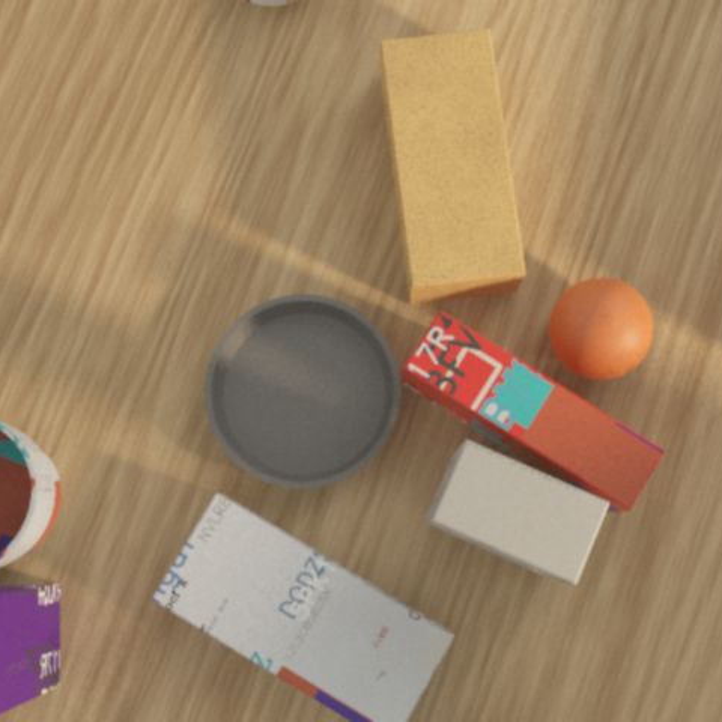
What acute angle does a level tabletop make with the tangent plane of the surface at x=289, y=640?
Roughly 0°.
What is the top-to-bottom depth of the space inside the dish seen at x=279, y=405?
Roughly 9 mm.
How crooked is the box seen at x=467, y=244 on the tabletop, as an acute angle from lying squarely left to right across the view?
Roughly 83°.
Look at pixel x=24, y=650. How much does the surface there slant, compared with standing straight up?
Roughly 0°.
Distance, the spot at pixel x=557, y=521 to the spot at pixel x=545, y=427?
Roughly 47 mm.
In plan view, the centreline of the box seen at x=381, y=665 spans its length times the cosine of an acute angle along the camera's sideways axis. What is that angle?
Roughly 31°.
